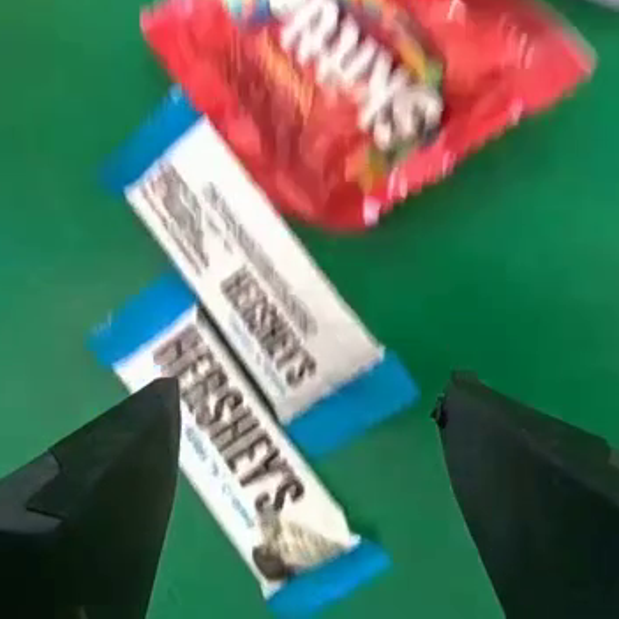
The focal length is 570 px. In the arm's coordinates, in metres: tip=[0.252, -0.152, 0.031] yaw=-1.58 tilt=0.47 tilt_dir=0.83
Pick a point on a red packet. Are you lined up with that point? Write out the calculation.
Red packet: pixel (367, 82)
Spot straight below the gripper: (348, 374)
Gap right in the image ~ 0.004 m
Gap up in the image ~ 0.066 m
Image right, in the arm's axes = (cos(yaw), sin(yaw)) = (cos(-1.58), sin(-1.58)) = (-0.009, -1.000)
Image up, in the arm's axes = (-sin(yaw), cos(yaw)) = (1.000, -0.009)
Move = gap right * image right + gap up * image up = 0.004 * (-0.009, -1.000) + 0.066 * (1.000, -0.009) = (0.066, -0.005) m
New position = tip + move = (0.252, -0.152) + (0.066, -0.005) = (0.318, -0.157) m
Distance to move = sqrt(0.066**2 + (-0.005)**2) = 0.066 m
Lined up (within 0.02 m)? 0.066 >= 0.02, so no
